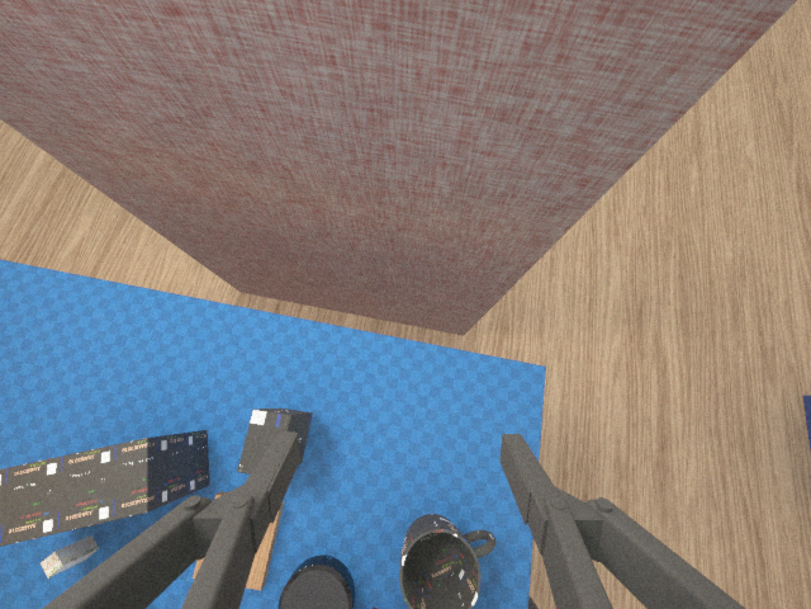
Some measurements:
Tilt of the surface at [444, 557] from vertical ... 90 degrees
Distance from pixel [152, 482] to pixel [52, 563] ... 17.2 centimeters
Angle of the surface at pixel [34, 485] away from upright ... 90 degrees
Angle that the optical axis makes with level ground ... 74 degrees
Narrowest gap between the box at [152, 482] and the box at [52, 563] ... 2.6 centimeters
